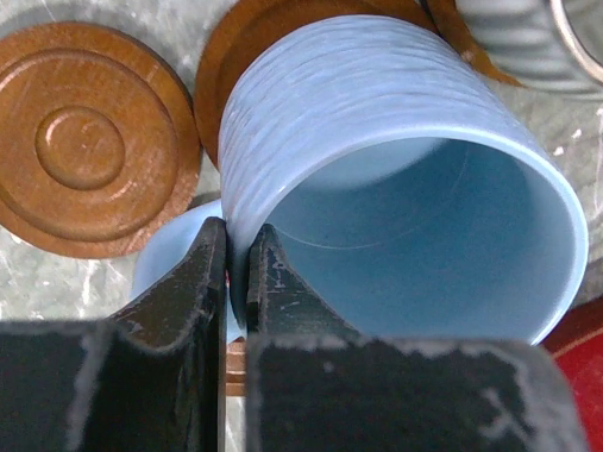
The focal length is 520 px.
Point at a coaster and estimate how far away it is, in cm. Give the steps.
Location: (77, 139)
Edge pixels: (46, 23), (105, 258)
Size in pixels = sqrt((105 - 46)**2 + (258 - 23)**2) = 242 px
Actual size ~ 10.9 cm
Depth = focal length * actual size / size in pixels = 520 * 10.9 / 242 = 23.4 cm
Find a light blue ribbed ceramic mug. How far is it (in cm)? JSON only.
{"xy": [410, 190], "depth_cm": 20.2}
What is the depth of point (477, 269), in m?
0.170
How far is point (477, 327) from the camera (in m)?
0.157
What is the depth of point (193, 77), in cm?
22.5
